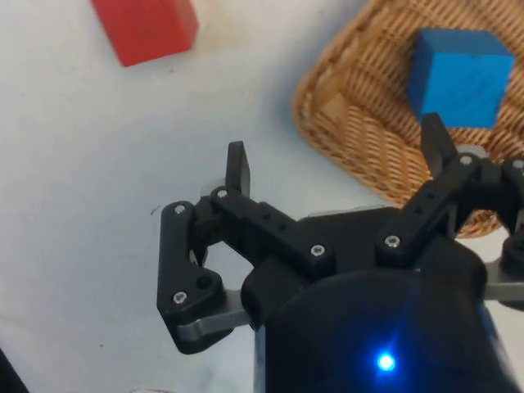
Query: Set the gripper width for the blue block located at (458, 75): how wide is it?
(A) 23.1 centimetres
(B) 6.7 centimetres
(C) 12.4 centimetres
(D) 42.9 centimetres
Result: B
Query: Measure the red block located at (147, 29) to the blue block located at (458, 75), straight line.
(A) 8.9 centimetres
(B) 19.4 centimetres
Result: B
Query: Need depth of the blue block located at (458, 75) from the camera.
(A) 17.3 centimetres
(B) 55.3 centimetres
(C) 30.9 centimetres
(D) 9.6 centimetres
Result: C
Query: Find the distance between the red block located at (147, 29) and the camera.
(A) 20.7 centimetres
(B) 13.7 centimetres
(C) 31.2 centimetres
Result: C
